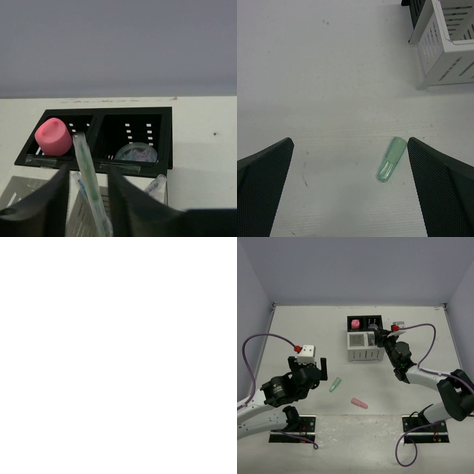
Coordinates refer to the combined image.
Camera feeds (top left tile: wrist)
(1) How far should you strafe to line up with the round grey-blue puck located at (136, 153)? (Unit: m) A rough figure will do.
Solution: Right 0.07m.
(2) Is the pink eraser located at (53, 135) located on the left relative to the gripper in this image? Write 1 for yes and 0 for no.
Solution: 1
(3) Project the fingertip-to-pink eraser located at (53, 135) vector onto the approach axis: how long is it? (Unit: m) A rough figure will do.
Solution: 0.10m.
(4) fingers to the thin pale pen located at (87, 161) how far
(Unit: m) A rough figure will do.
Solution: 0.01m.
